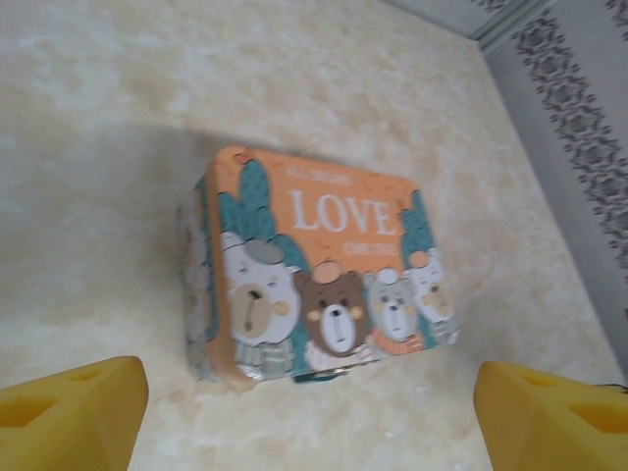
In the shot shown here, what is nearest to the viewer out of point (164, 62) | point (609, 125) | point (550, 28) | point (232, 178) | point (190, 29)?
point (232, 178)

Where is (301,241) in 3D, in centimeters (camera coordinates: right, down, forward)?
(-0.3, 0.2, 22.4)

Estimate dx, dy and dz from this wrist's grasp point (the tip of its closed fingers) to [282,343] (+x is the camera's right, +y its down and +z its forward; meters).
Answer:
(-0.014, 0.019, 0.101)

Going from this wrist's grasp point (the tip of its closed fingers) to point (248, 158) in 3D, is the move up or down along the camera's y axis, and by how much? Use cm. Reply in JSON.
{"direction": "up", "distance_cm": 8.1}

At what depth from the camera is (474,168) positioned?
21.02 inches

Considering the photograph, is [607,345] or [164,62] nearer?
[164,62]

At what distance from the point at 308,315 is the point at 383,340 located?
5.5 cm

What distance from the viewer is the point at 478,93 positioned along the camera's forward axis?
0.633 meters

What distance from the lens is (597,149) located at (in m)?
0.636

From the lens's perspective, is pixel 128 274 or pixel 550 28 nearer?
pixel 128 274

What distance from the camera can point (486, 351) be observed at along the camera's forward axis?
1.335 feet

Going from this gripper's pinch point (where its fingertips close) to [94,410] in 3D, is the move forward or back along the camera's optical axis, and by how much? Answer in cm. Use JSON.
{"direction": "back", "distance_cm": 2.0}

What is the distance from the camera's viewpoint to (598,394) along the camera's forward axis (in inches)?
2.86

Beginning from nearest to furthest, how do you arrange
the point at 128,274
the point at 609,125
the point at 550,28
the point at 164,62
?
the point at 128,274 → the point at 164,62 → the point at 609,125 → the point at 550,28

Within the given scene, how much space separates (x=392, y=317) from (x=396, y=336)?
0.012m

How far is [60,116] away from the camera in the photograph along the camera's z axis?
243 millimetres

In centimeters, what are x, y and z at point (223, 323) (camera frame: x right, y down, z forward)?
(-4.1, 4.2, 19.0)

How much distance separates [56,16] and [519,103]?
740mm

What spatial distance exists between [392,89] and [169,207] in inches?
13.37

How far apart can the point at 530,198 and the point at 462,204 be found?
20.2 cm

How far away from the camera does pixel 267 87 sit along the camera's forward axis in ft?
1.173

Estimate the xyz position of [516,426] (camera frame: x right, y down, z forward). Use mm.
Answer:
(42, 38, 78)

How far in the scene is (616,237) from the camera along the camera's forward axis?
0.623m

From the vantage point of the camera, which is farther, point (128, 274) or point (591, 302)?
point (591, 302)

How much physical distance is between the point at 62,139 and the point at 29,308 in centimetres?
10.6

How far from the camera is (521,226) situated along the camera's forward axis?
0.555 metres

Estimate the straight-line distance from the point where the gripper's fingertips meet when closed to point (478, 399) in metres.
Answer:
0.042
